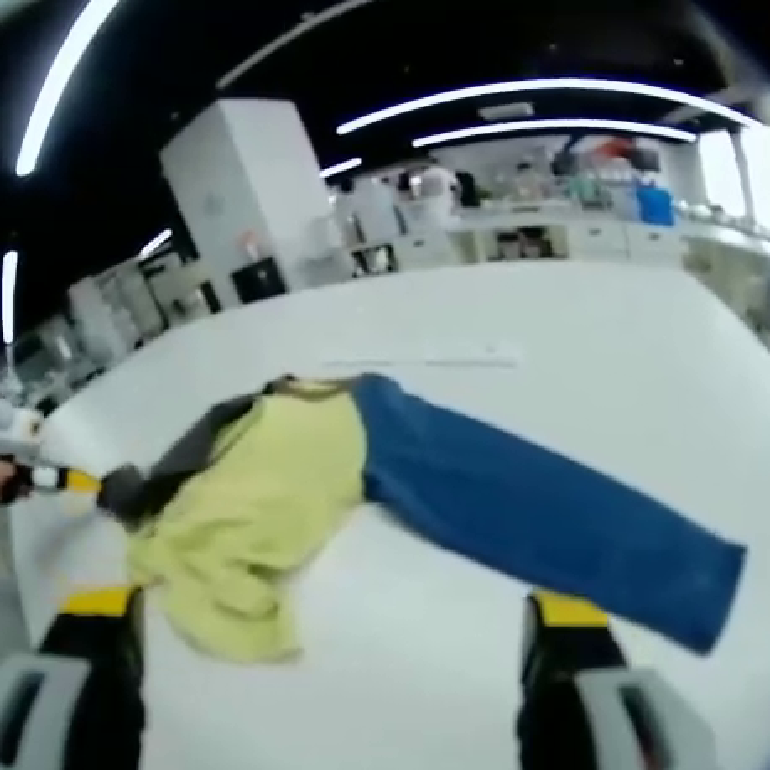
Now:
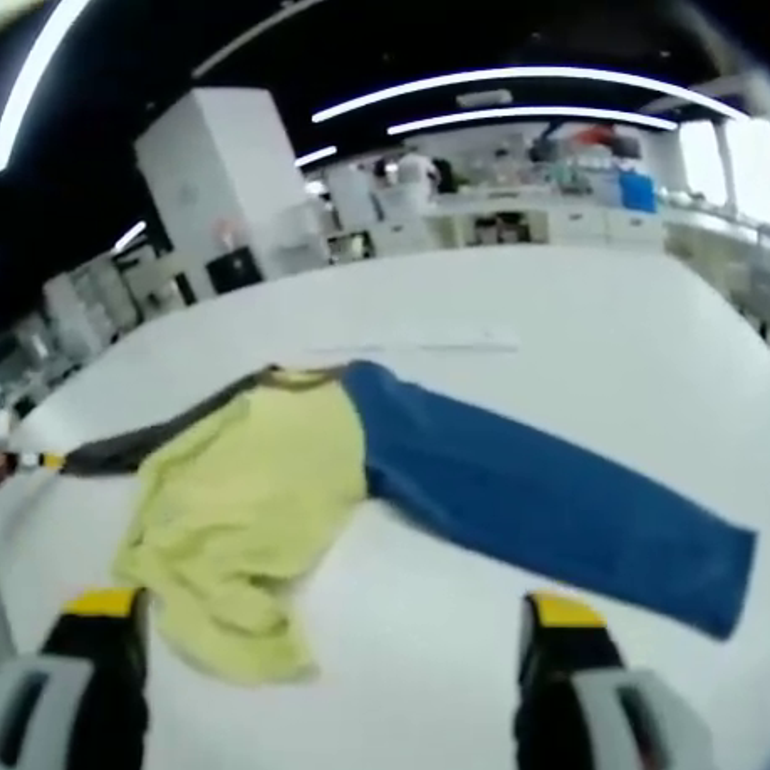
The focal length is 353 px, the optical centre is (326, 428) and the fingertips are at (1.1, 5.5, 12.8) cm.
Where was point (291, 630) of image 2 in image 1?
[282, 615]
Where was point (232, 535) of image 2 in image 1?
[237, 529]
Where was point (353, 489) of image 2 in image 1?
[351, 492]
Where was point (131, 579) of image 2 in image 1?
[141, 568]
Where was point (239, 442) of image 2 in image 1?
[250, 444]
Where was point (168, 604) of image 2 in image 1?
[174, 588]
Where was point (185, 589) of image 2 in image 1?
[190, 575]
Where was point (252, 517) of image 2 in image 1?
[256, 514]
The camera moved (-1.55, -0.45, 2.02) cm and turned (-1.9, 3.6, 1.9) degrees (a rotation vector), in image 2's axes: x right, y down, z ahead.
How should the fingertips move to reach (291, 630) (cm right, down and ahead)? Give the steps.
In image 1: (282, 615)
Lens distortion: too large to triangulate
Depth by eye ≈ 18.8 cm
Right of the camera ≈ -2.2 cm
Down from the camera ≈ 12.2 cm
From the fingertips = (right, down, depth) - fingertips = (-2.2, 12.2, 18.8) - (1.1, 5.5, 12.8) = (-3.3, 6.7, 6.0) cm
Between the fingers? no
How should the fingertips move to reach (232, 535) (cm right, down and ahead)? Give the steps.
In image 1: (237, 529)
Lens distortion: too large to triangulate
Depth by eye ≈ 25.8 cm
Right of the camera ≈ -7.3 cm
Down from the camera ≈ 8.4 cm
From the fingertips = (right, down, depth) - fingertips = (-7.3, 8.4, 25.8) - (1.1, 5.5, 12.8) = (-8.4, 2.9, 13.0) cm
Between the fingers? no
